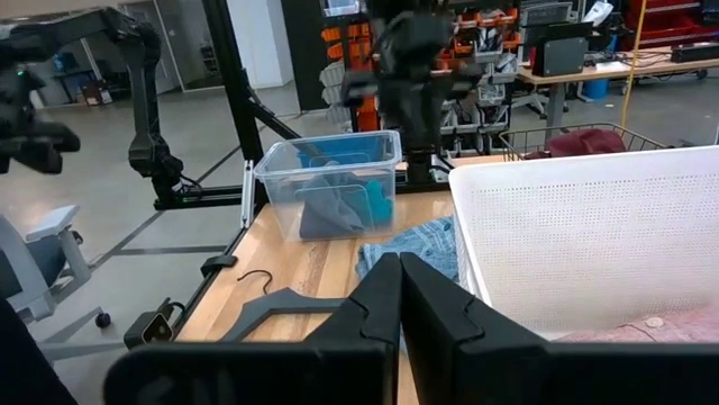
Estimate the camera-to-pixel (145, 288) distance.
2.00 meters
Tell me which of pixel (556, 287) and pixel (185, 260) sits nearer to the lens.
pixel (556, 287)
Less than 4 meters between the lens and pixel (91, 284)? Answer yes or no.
yes
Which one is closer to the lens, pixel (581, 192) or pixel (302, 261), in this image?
pixel (581, 192)
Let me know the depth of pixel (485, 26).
2.08 meters
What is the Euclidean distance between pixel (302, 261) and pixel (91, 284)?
2.12 meters
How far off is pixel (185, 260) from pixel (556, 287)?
2.24 meters
